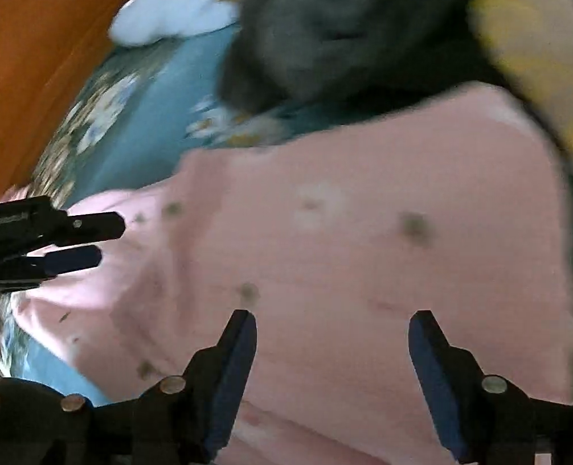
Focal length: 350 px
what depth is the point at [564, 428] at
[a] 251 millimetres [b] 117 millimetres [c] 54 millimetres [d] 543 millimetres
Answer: [c] 54 millimetres
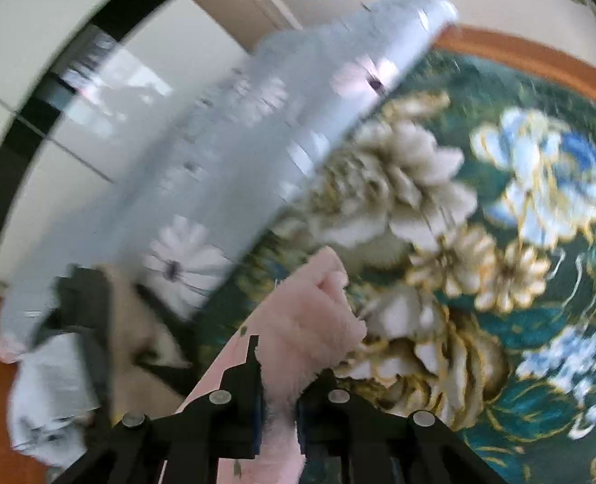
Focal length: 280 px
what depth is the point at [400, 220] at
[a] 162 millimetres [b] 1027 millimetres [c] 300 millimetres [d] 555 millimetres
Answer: [c] 300 millimetres
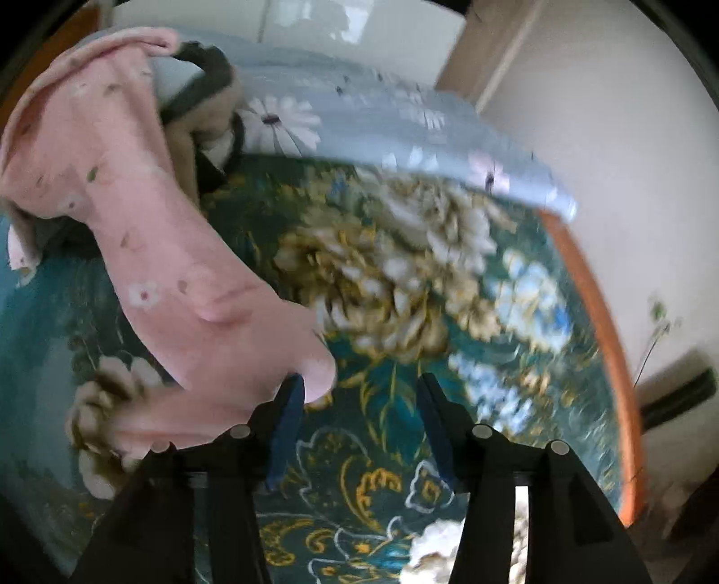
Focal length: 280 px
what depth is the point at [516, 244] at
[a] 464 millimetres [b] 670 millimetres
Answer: [a] 464 millimetres
